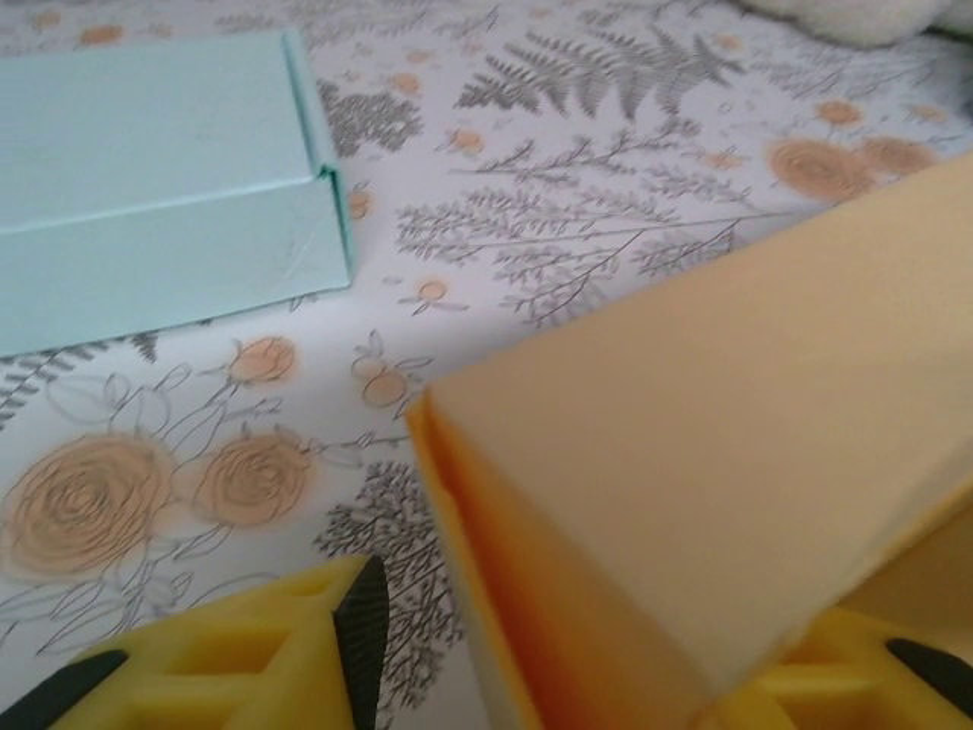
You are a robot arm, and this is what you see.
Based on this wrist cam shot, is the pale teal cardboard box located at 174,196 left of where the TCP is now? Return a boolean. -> True
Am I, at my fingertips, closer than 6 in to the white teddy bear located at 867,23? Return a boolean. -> False
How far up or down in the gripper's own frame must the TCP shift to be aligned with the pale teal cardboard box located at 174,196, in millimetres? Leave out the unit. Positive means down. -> -44
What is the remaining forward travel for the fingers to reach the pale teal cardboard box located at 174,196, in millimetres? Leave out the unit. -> 93
